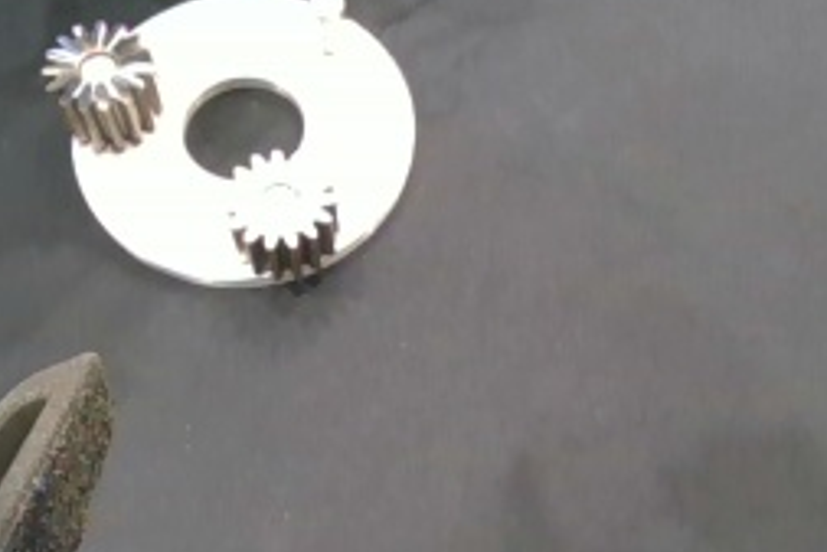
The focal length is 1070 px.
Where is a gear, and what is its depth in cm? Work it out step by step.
Pixel: (102, 70)
Edges: (72, 28), (138, 141)
Apparent span = sqrt((138 - 72)**2 + (141 - 28)**2) = 131 px
Real span ~ 4.9 cm
Depth = focal length * real span / apparent span = 1070 * 4.9 / 131 = 40.0 cm
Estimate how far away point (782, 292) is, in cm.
41.5
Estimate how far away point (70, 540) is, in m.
0.110
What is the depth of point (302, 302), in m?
0.412
